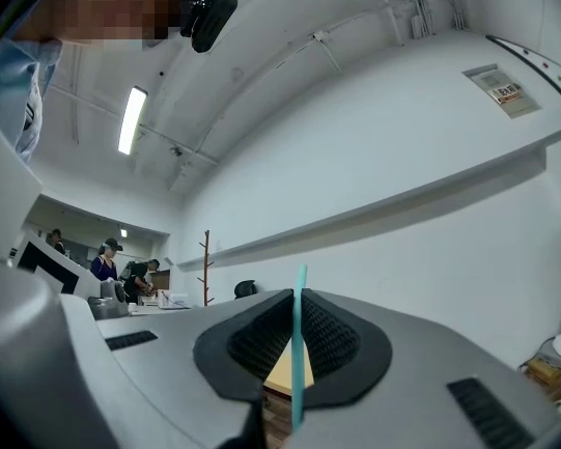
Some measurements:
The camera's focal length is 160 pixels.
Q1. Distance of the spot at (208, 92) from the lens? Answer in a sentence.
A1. From where the picture was taken, the spot at (208, 92) is about 1675 millimeters away.

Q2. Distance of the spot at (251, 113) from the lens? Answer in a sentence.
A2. From where the picture was taken, the spot at (251, 113) is about 1868 millimeters away.

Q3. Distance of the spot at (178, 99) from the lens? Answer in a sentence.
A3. From where the picture was taken, the spot at (178, 99) is about 1681 millimeters away.

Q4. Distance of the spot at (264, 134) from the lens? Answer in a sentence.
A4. From where the picture was taken, the spot at (264, 134) is about 1838 millimeters away.

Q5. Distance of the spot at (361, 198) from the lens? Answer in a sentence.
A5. From where the picture was taken, the spot at (361, 198) is about 863 millimeters away.

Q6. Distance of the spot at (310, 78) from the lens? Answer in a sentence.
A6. From where the picture was taken, the spot at (310, 78) is about 1403 millimeters away.

